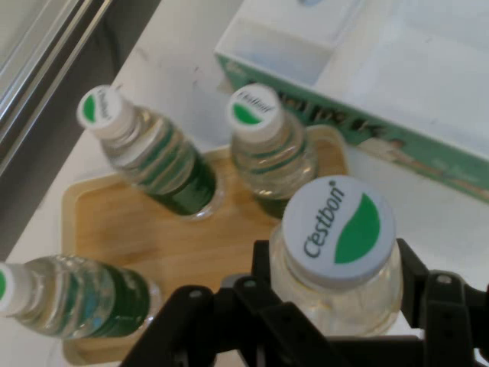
I need the width of the green leaf near (359, 236). 1.0 centimetres
Any idea how wide the cap near (338, 225) is? 3.4 centimetres
Between the cap near (338, 225) and the green leaf near (359, 236), what's the distance? 0.7 centimetres
Looking at this photo, is the bottle near (272, 151) or the green leaf near (359, 236) farther from where the picture was taken? the bottle
